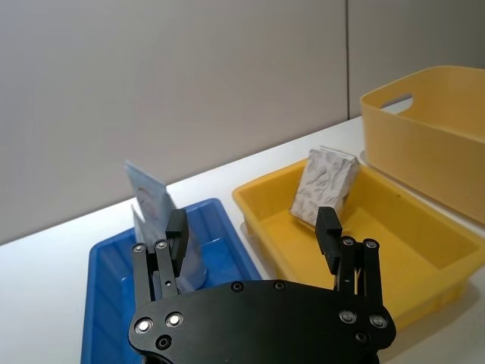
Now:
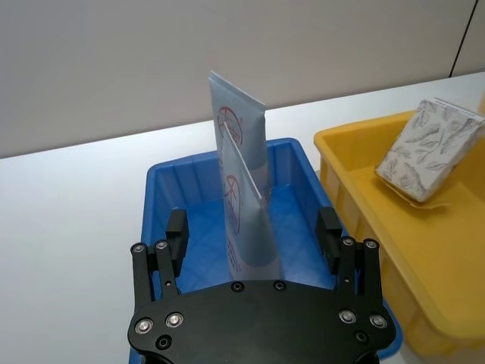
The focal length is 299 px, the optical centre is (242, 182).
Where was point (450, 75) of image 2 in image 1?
[349, 117]
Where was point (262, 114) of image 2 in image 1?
[165, 191]
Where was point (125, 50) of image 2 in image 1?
[60, 145]
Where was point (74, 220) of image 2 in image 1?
[23, 312]
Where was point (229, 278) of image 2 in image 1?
hidden
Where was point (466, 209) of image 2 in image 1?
[366, 230]
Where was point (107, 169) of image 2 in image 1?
[54, 255]
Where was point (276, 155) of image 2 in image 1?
[203, 215]
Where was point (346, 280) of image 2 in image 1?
on the gripper
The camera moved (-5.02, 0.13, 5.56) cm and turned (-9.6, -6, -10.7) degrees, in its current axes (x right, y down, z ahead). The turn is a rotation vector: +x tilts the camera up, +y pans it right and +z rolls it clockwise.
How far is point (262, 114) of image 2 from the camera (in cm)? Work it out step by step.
In image 1: (165, 191)
Lens distortion: small
Corrected for the turn = (165, 191) rotated by (9.6, 6, 10.7) degrees = (201, 130)
Disparity in x = 201 - 262 = -61 px
Pixels from centre = 201 - 242 = -41 px
Depth = (focal length * move right - pixels from centre * move ahead) / disparity = (299 * (-5.02) - (-41) * 5.56) / (-61) = (-1500.98 - (-227.96)) / (-61) = -1273.02 / (-61) = 20.9 cm
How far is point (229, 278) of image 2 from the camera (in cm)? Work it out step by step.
In image 1: hidden, so can't triangulate
Estimated depth: about 29.5 cm
